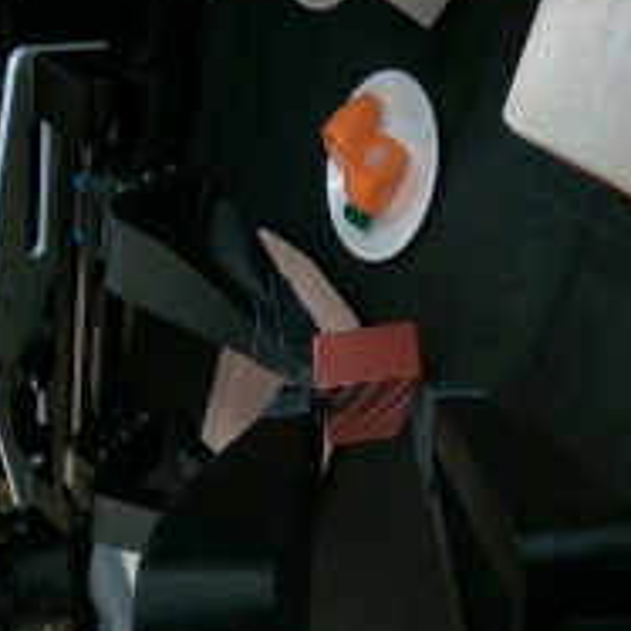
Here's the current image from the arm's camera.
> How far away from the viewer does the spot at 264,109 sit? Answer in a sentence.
It's about 49.7 cm away.
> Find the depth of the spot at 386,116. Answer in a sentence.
It's about 37.0 cm away.
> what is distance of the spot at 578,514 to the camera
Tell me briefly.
Around 7.5 cm.
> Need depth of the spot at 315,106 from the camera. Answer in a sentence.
I'd say 44.5 cm.
